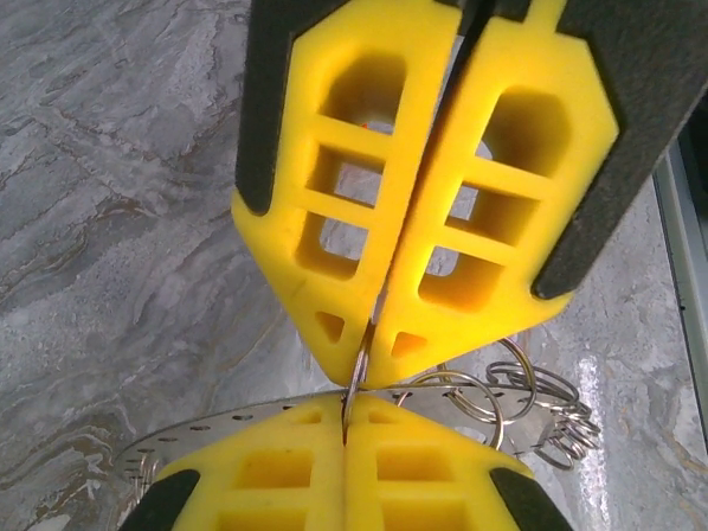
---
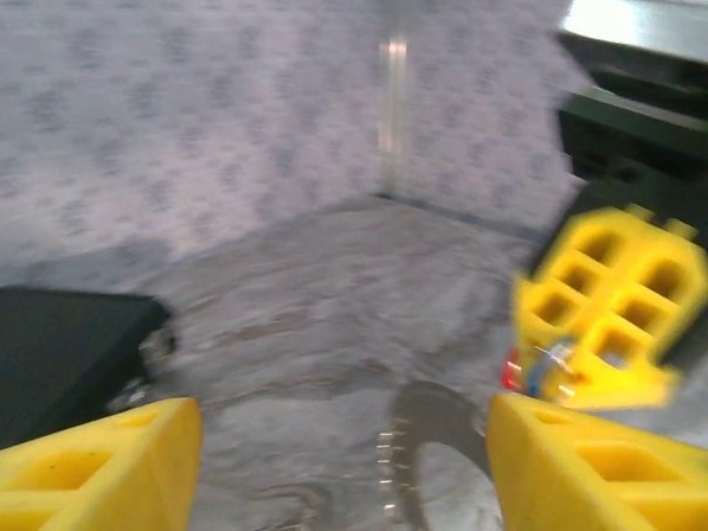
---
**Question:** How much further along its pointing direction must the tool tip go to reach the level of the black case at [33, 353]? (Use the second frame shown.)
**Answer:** 233 mm

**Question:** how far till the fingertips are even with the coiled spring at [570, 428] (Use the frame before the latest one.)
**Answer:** 89 mm

